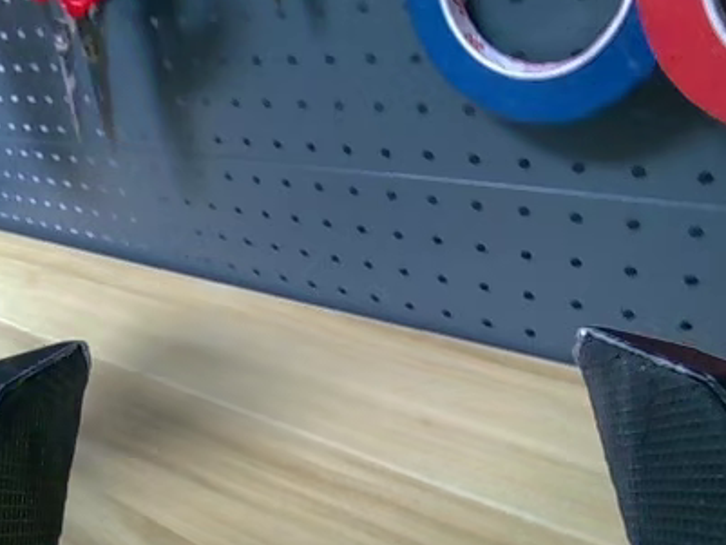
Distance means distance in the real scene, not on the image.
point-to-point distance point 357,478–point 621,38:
21.9 centimeters
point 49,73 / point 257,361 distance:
26.8 centimeters
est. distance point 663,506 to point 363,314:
38.7 centimeters
